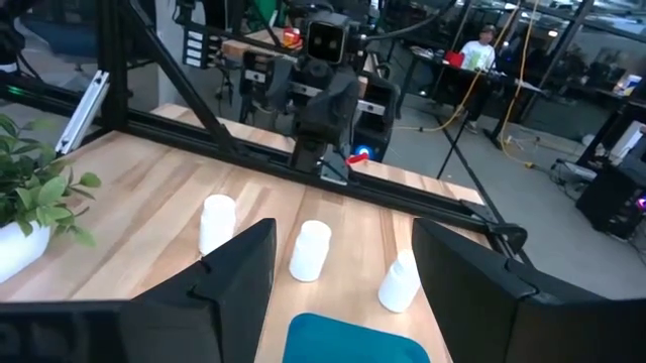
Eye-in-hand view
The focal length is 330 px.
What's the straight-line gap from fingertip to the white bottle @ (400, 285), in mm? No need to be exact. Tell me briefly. About 307 millimetres.
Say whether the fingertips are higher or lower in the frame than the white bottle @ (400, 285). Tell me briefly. The fingertips are higher in the frame.
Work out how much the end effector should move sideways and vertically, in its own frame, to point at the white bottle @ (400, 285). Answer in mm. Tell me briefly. Move 82 millimetres to the right and 197 millimetres down.
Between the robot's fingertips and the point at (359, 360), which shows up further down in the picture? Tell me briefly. In the picture, the point at (359, 360) appears further down.
